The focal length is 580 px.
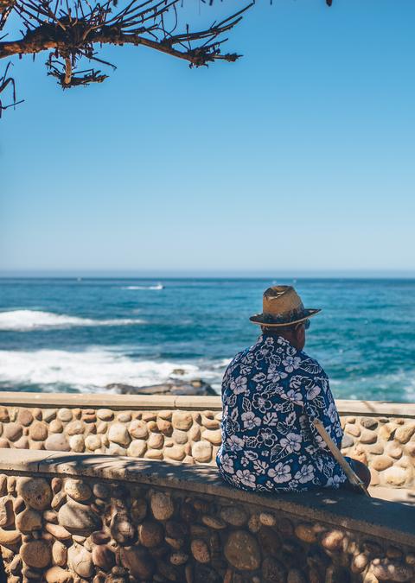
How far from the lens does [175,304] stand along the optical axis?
59.0 metres

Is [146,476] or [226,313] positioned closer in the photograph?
[146,476]

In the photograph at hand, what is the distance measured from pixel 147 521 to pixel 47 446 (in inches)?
97.9

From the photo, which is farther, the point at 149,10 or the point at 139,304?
the point at 139,304

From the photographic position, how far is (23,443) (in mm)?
5508

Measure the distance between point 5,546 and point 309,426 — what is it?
2093 millimetres

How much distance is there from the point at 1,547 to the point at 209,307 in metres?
51.2

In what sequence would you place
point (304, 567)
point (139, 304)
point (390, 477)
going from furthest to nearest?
point (139, 304)
point (390, 477)
point (304, 567)

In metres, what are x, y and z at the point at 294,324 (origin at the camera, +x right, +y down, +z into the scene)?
(0.44, 0.17, 2.97)

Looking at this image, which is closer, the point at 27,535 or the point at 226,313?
the point at 27,535

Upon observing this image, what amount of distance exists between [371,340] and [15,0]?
29422mm

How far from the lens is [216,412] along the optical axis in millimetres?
5203

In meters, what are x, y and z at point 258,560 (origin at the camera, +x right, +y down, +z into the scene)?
(0.26, 1.37, 2.95)

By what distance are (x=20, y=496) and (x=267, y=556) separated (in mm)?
1544

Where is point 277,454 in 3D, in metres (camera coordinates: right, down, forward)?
(0.34, 0.79, 2.82)

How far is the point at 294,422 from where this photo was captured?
2.81 meters

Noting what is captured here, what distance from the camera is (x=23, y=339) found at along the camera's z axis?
3075 cm

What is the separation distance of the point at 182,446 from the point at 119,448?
0.58 metres

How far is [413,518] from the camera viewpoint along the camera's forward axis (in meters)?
2.58

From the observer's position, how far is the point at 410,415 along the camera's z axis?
16.2ft

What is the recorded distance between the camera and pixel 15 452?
3709 mm

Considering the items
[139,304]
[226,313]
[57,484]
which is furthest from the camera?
[139,304]

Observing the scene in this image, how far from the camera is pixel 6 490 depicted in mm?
3531
